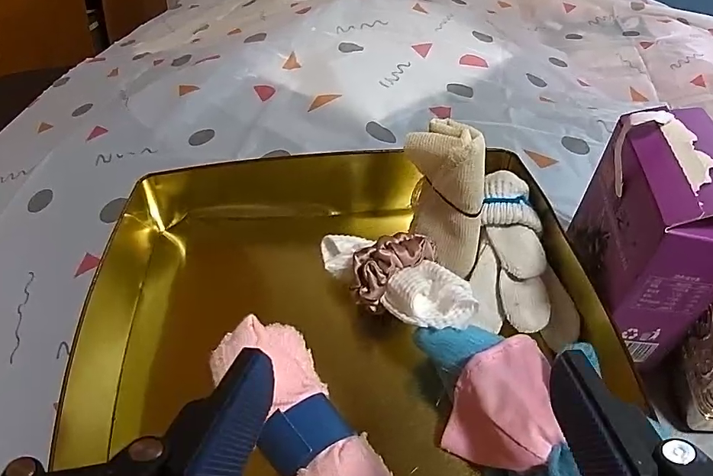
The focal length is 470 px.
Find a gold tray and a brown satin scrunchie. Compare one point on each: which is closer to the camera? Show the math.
Gold tray: at (216, 244), depth ≈ 31.9 cm
Brown satin scrunchie: at (377, 261), depth ≈ 25.4 cm
Comparison: 25.4 < 31.9
Answer: brown satin scrunchie
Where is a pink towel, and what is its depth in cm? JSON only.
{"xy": [500, 423], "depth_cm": 18.9}
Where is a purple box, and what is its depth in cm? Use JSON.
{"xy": [662, 247], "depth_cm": 19.5}
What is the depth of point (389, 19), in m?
0.587
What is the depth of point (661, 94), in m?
0.593
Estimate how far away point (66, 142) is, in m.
0.410
